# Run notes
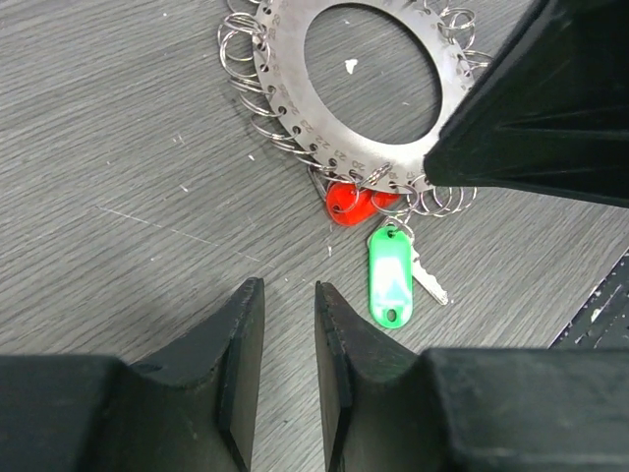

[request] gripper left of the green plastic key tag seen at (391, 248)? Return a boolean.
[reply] true
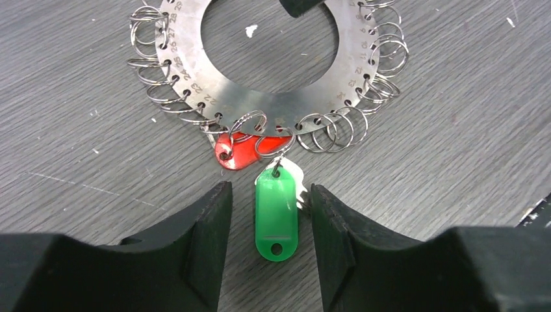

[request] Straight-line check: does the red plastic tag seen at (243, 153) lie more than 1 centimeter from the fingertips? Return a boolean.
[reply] true
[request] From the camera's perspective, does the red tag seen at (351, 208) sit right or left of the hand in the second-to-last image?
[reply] right
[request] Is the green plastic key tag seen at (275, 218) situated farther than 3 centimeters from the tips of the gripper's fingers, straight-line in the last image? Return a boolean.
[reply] false
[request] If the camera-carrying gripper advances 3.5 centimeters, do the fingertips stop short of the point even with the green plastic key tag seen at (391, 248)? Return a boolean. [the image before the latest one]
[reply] true
